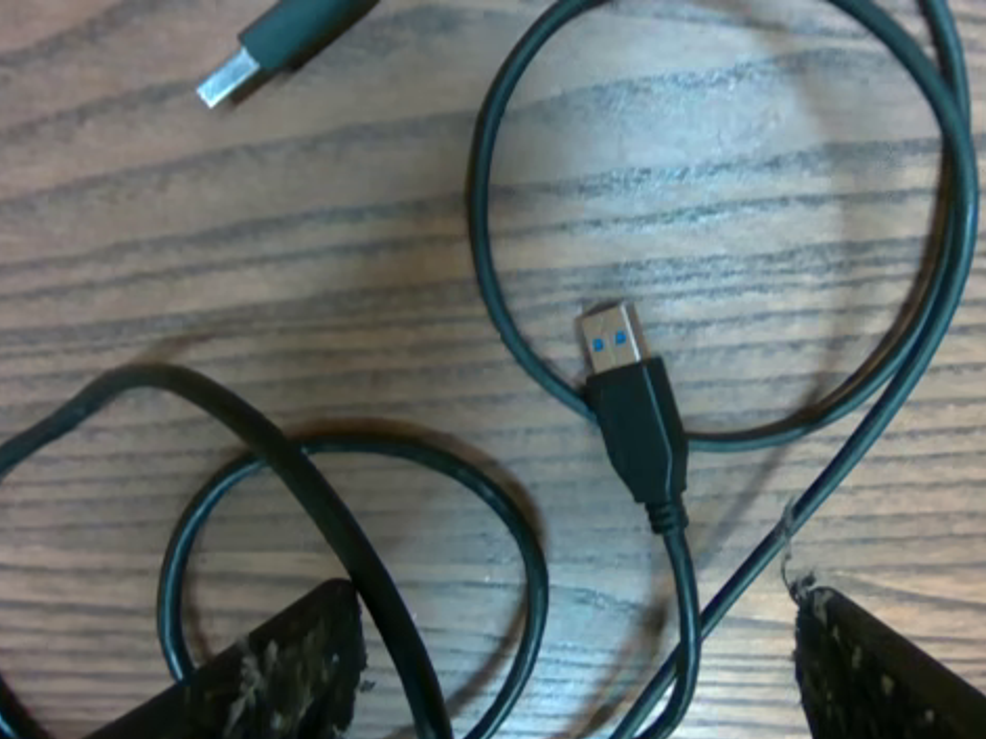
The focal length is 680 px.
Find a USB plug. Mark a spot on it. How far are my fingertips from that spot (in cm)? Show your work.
Where the fingertips would meet: at (579, 619), depth ≈ 9.5 cm
USB plug: at (629, 388), depth ≈ 14.1 cm
Forward = object depth − fingertip depth = 14.1 − 9.5 = 4.6 cm
Right of the fingertips ≈ 1.0 cm
Down from the fingertips ≈ -3.2 cm
Straight-line distance = √(forward² + right² + down²) = √(4.6² + 1.0² + (-3.2)²) = 5.7 cm
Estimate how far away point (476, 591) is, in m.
0.16
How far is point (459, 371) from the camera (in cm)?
14.9
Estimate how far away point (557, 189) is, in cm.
14.2
